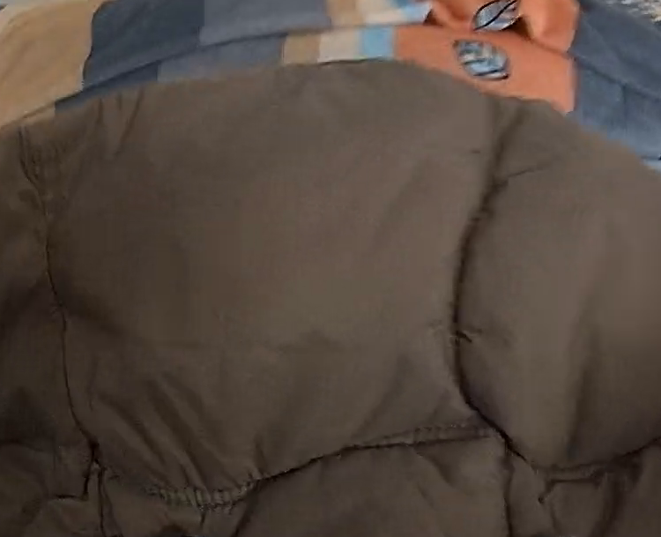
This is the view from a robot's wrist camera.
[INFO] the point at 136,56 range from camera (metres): 0.462
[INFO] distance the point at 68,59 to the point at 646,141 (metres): 0.574
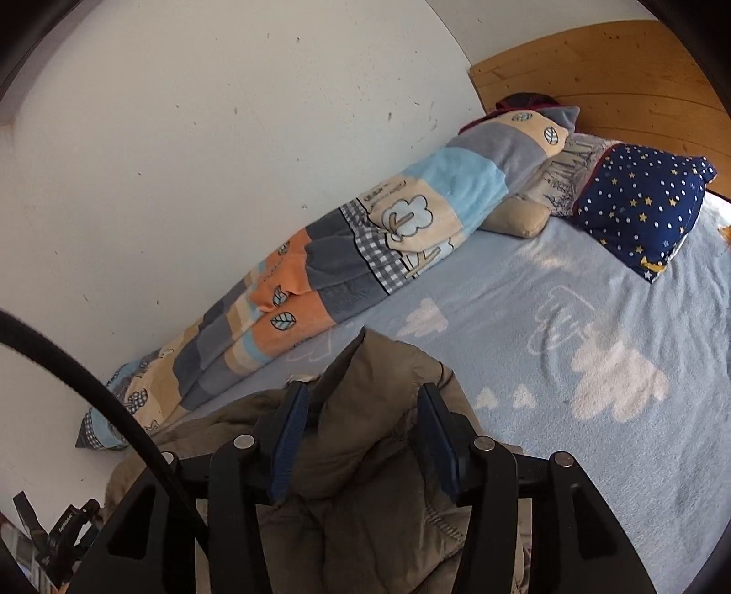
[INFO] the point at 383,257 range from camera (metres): 0.554
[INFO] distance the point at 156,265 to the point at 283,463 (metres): 1.192
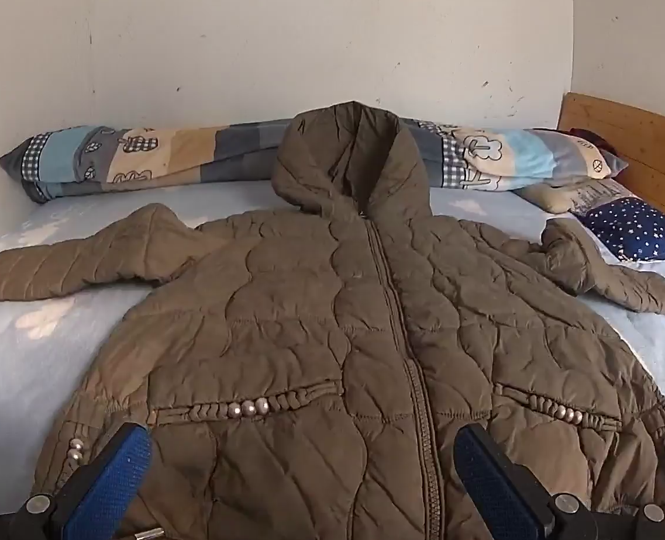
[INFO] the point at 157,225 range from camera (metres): 0.427
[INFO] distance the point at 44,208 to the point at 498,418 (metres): 1.098
